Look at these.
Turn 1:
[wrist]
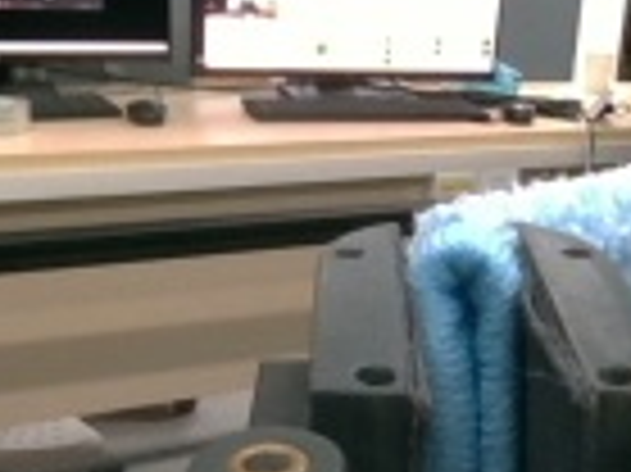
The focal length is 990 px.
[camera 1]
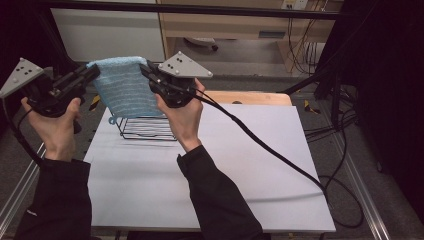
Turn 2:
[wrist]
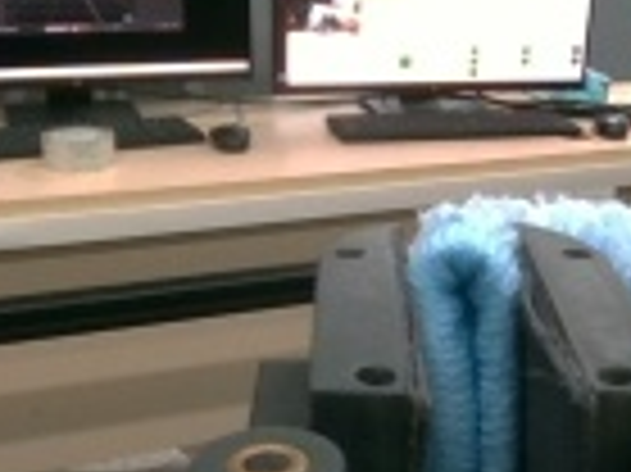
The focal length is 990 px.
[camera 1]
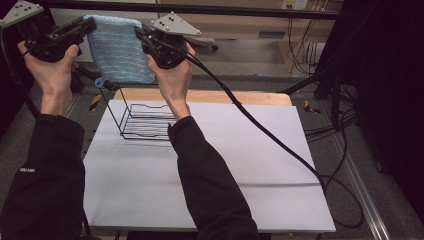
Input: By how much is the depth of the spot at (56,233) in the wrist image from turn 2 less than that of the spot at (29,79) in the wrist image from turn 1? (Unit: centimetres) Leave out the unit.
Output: 49
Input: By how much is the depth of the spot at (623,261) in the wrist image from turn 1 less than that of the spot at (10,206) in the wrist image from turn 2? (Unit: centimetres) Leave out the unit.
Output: 117
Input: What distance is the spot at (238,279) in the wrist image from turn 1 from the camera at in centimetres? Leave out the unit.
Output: 157
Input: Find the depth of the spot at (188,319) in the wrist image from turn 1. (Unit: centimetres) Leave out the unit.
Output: 155
